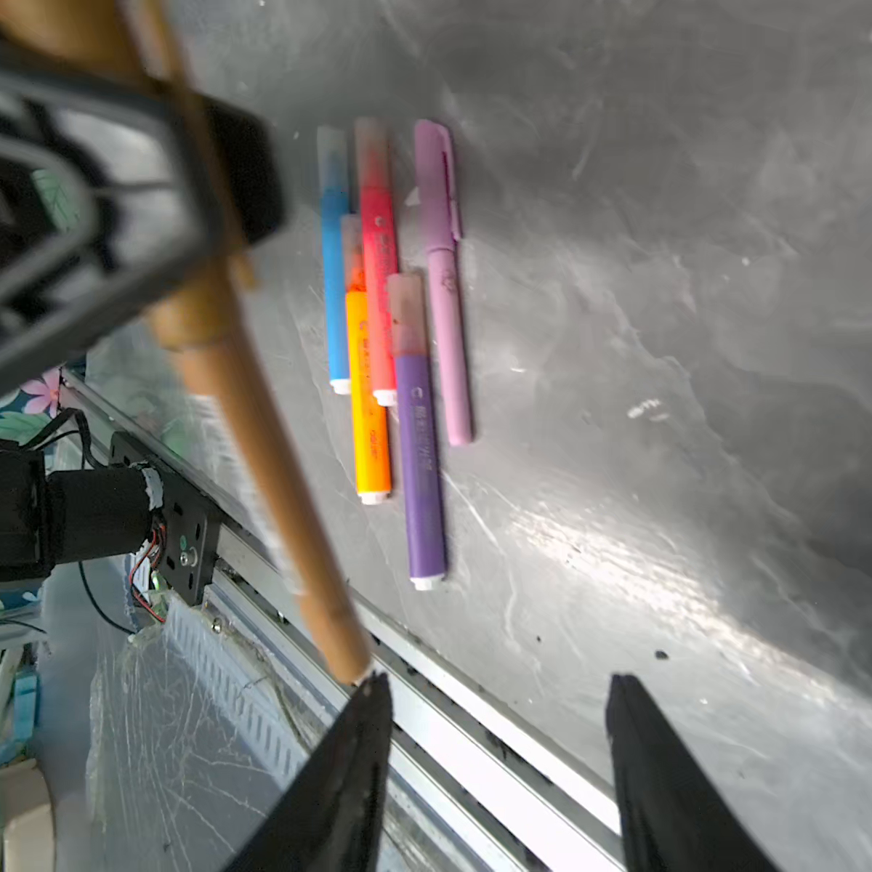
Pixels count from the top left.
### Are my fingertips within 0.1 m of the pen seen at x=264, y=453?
Yes.

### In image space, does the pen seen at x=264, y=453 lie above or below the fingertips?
Above.

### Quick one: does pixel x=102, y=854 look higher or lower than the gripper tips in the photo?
Lower.

